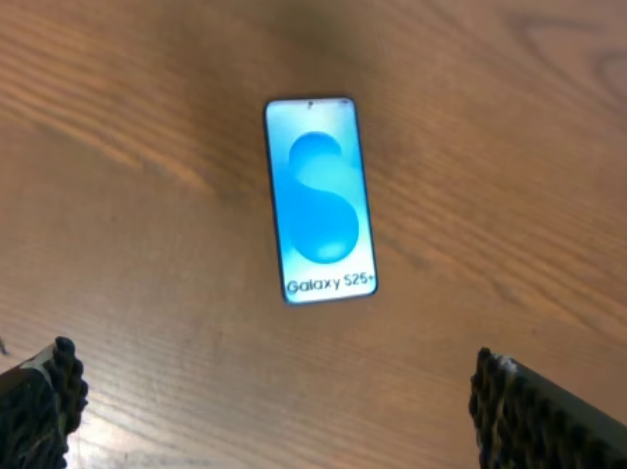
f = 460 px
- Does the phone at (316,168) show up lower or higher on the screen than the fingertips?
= higher
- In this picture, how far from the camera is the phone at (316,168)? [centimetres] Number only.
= 35.1
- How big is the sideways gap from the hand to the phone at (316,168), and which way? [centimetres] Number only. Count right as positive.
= 2.7
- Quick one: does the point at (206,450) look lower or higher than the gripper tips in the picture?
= lower
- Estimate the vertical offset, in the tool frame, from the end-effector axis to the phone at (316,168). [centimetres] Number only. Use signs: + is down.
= 4.7
